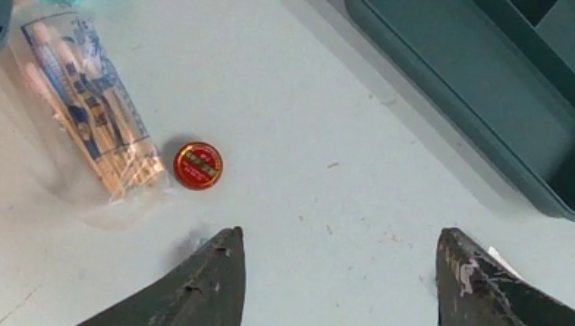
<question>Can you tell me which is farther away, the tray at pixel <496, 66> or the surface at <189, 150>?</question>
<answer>the tray at pixel <496, 66></answer>
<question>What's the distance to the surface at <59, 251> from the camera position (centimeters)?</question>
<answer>32.9cm</answer>
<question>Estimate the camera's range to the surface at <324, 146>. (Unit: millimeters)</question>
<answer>369mm</answer>
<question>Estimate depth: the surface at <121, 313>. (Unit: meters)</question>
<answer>0.096m</answer>
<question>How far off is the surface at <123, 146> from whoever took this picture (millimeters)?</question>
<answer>324mm</answer>
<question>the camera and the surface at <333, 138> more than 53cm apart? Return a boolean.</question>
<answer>false</answer>
